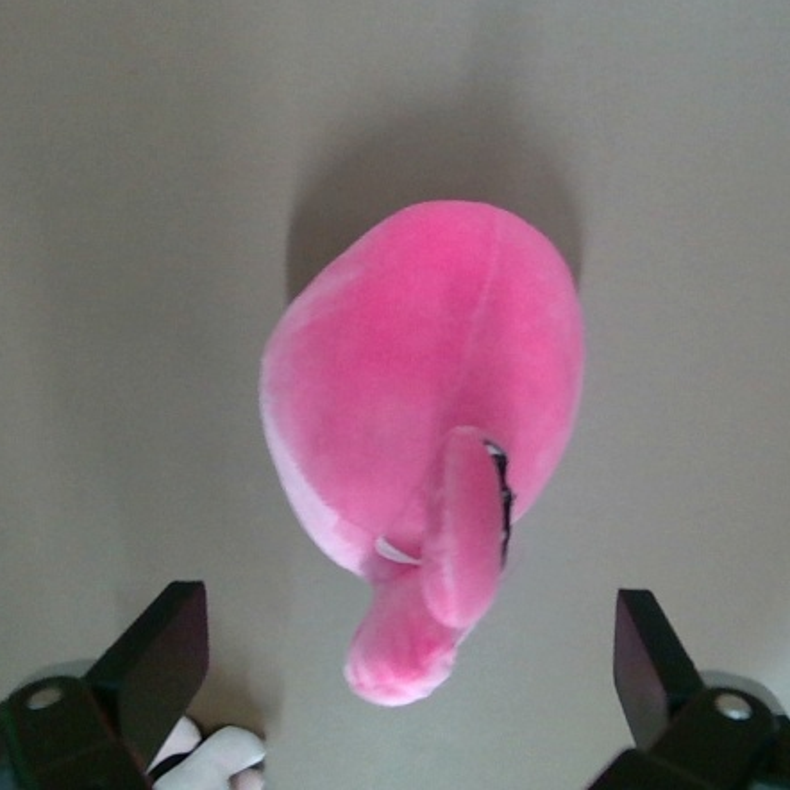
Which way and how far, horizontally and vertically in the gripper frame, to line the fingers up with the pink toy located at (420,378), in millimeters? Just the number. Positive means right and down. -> (-2, -52)
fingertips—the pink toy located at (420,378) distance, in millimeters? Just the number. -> 98
